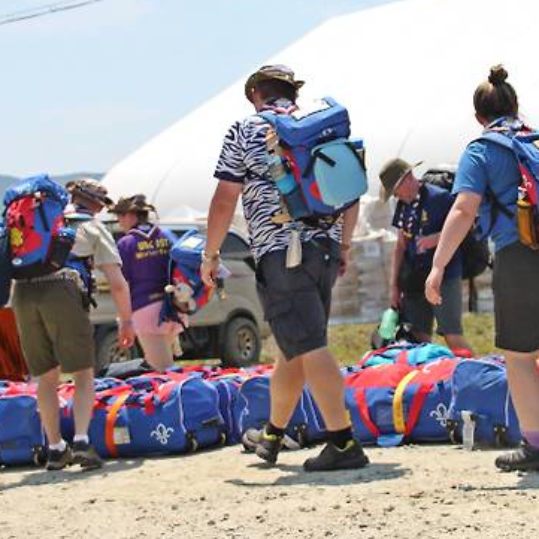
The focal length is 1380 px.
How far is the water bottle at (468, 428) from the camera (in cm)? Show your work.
Opposite edges: (468, 410), (468, 450)
Real size ≈ 20.2 cm
Size in the image = 450 − 410 = 40 px
Distance from the camera = focal length × real size ÷ size in the image = 1380 × 20.2 ÷ 40 = 696.9 cm
